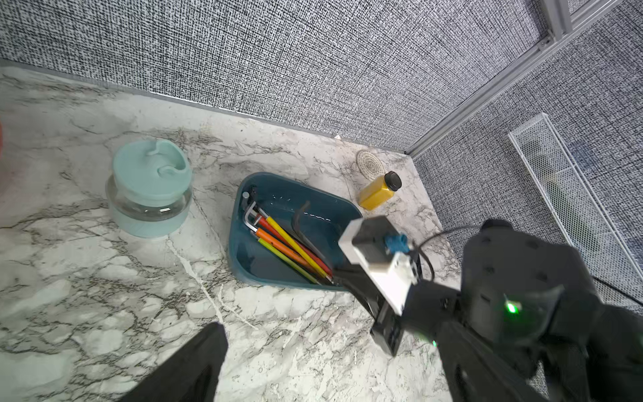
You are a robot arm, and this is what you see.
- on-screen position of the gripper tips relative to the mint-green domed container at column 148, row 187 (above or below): Below
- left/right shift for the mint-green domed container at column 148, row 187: Left: 0.18 m
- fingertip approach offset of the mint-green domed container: 0.14 m
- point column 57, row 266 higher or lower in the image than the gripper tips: Higher
